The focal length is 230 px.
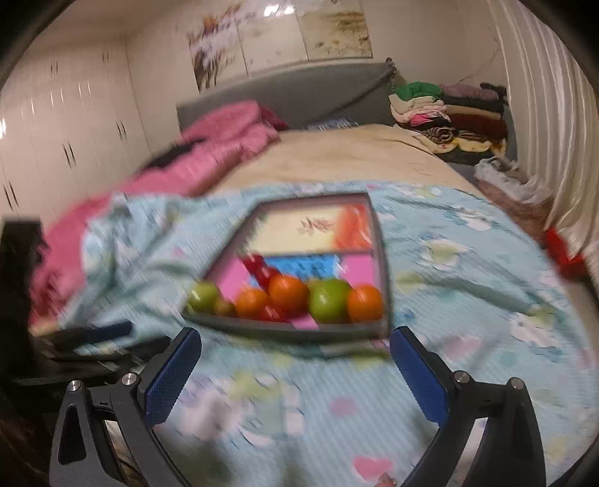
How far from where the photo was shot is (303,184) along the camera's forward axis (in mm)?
539

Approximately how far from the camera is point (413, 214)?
37.0cm

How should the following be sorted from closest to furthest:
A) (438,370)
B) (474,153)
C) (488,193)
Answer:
(438,370) < (488,193) < (474,153)

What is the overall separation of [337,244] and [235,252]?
16.1 cm

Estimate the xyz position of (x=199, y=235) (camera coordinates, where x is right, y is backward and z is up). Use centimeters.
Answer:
(-20.0, -44.1, 5.7)

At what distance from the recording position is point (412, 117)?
3.926ft

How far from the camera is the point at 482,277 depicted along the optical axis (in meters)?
0.21

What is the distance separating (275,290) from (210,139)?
1.58 metres

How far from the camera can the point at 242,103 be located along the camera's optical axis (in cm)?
153.1

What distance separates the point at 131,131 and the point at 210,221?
2.73 m

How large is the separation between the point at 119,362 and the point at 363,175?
2.105 ft

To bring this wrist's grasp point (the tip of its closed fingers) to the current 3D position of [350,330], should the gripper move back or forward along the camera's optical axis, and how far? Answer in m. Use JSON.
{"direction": "forward", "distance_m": 0.058}

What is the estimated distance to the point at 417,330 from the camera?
0.663 feet

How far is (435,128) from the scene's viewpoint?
111.7 cm

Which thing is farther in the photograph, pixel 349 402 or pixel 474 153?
pixel 474 153

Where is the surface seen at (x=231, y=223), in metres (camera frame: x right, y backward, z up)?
(-0.136, -0.459, 0.082)

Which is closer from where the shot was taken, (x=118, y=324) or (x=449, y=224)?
(x=118, y=324)

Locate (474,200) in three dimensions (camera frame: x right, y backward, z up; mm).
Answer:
(373, -365, 130)

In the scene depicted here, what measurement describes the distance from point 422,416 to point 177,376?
0.586 ft

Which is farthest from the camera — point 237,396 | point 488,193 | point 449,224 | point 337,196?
point 488,193

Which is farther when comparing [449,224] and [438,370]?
[449,224]

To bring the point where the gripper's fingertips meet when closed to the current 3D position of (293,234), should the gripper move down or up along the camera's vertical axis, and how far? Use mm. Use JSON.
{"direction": "up", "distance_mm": 82}

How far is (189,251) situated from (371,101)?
195.0 centimetres

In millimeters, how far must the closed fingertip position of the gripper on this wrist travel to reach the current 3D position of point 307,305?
115

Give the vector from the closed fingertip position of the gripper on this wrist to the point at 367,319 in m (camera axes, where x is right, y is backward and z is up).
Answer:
(0.058, -0.055, -0.012)

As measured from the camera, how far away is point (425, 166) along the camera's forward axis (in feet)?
1.99

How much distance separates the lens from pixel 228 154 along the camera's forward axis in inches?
34.57
